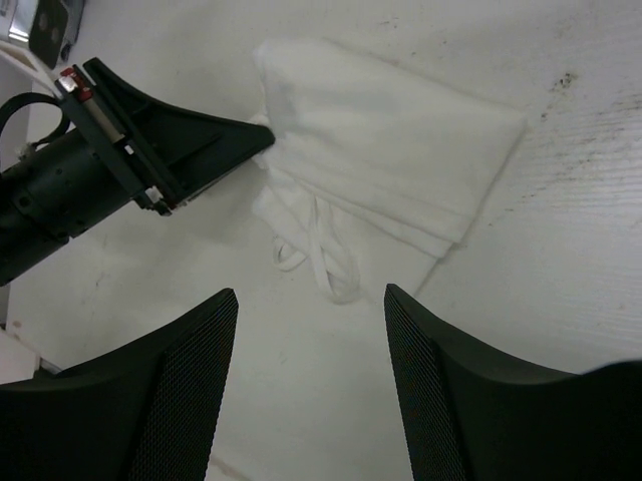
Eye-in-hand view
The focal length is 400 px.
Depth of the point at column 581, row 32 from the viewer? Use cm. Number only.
18.8

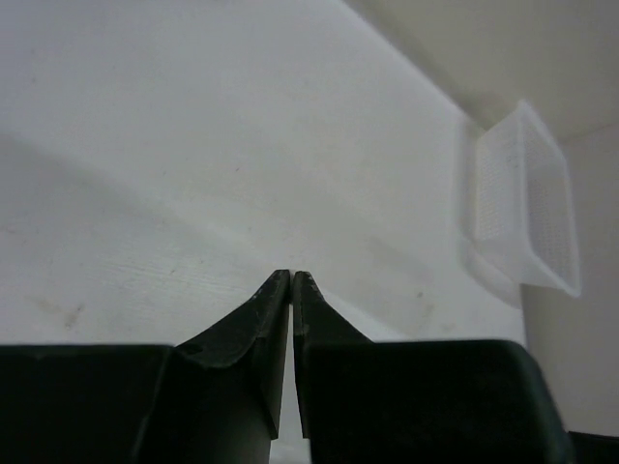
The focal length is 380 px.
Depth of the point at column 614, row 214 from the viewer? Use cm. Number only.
76.0

